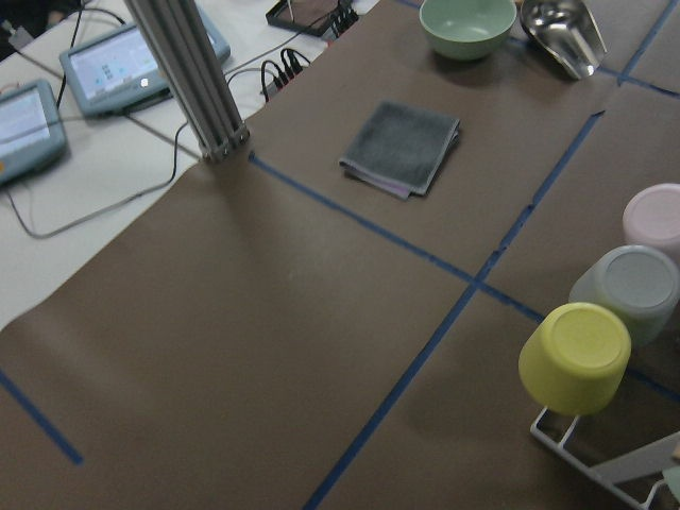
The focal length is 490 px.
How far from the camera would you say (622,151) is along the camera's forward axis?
0.610 meters

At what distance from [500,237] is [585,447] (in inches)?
9.17

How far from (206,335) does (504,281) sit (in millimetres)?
332

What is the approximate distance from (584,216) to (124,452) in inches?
21.94

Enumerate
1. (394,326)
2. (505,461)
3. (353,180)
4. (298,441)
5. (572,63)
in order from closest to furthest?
(505,461), (298,441), (394,326), (353,180), (572,63)

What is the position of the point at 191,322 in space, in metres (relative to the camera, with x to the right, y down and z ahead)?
(-0.167, 0.073, 0.557)

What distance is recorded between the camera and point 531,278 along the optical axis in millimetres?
537

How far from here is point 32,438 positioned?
50.9cm

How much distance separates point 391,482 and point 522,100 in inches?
20.33

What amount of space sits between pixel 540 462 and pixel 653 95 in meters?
0.509

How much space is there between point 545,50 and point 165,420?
0.682 meters

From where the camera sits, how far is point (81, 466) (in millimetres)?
488

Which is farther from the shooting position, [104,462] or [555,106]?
[555,106]

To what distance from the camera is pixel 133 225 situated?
0.636m

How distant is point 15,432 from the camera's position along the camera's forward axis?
513 millimetres

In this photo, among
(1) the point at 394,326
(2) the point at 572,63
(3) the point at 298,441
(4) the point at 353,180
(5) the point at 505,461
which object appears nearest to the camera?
(5) the point at 505,461

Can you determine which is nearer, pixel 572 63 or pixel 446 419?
pixel 446 419

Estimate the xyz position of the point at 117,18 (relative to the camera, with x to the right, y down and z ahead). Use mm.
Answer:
(-488, -524, 1077)

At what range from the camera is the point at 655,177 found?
0.584 m

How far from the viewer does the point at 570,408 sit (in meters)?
0.366

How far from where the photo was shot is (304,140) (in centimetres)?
68.0

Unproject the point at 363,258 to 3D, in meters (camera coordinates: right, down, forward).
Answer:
(0.027, 0.001, 0.574)

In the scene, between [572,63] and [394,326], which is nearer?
[394,326]
